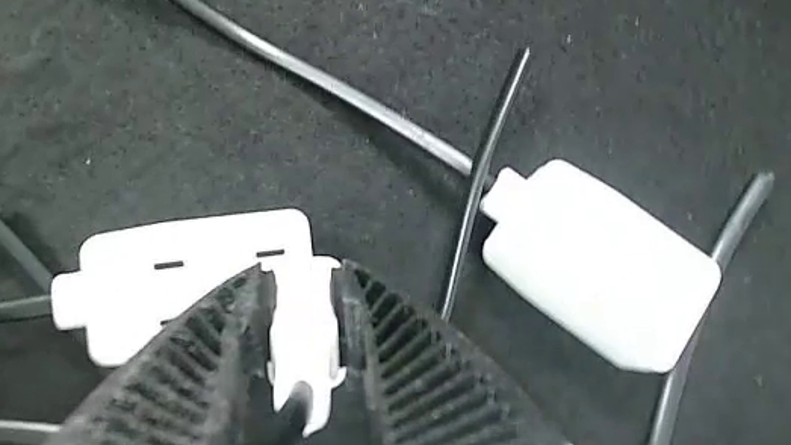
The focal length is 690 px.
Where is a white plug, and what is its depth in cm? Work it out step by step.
Pixel: (608, 271)
Opposite edges: (492, 189), (692, 332)
Size in the image = √((692 - 492)² + (332 - 189)²) = 246 px
Physical size ≈ 5.6 cm
Depth = focal length × physical size / size in the image = 690 × 5.6 / 246 = 15.7 cm
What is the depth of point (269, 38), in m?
0.182
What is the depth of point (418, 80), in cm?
18.5
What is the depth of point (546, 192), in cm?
16.3
